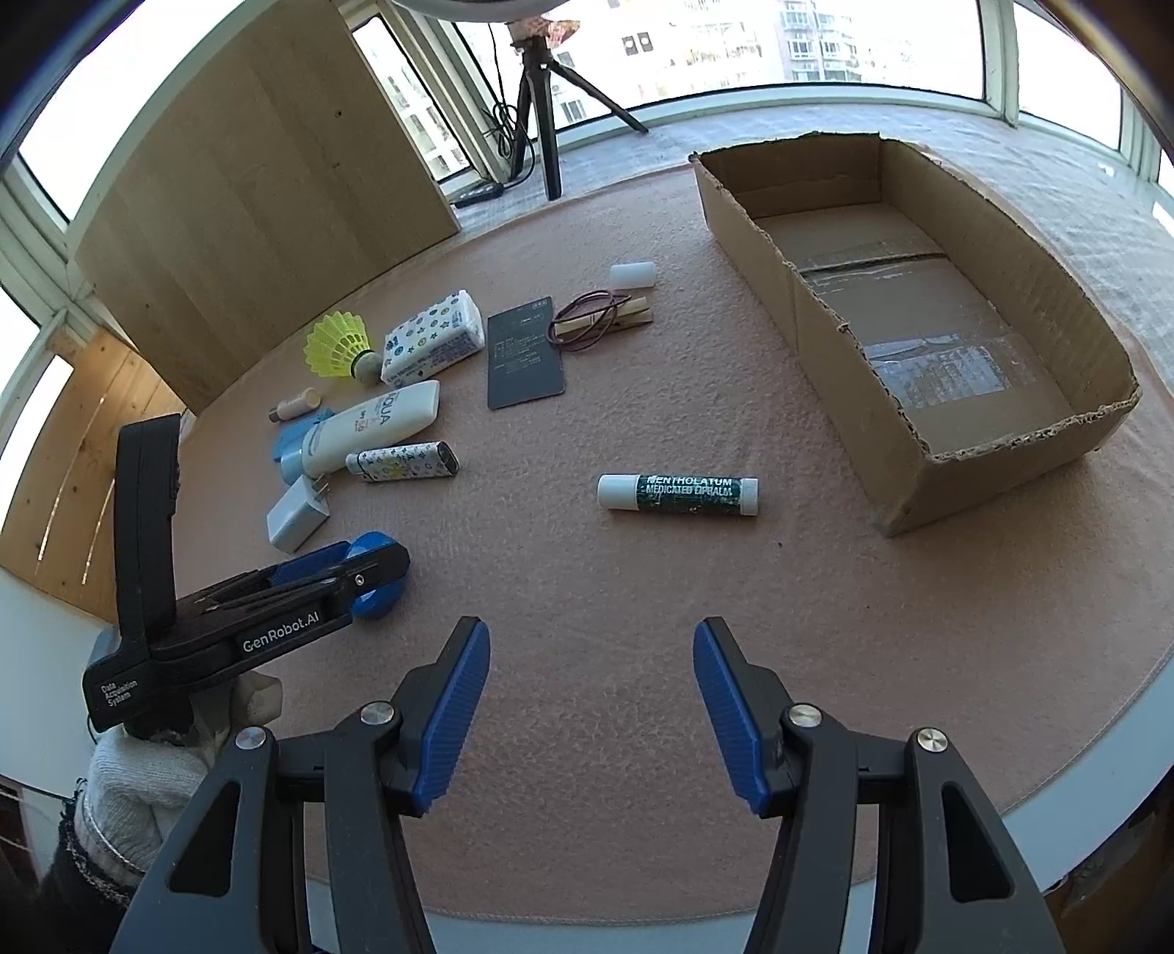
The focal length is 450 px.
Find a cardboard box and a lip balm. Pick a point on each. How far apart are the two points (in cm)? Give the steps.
Cardboard box: at (918, 470), depth ≈ 11.6 cm
Lip balm: at (677, 494), depth ≈ 18.7 cm
Offset in the image plane ≈ 6.8 cm
Depth offset = 18.7 − 11.6 = 7.1 cm
Total distance = √(offset in the image plane² + depth offset²) = √(6.8² + 7.1²) = 9.8 cm
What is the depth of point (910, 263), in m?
0.208
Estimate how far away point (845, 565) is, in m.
0.163
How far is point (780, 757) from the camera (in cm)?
6.7
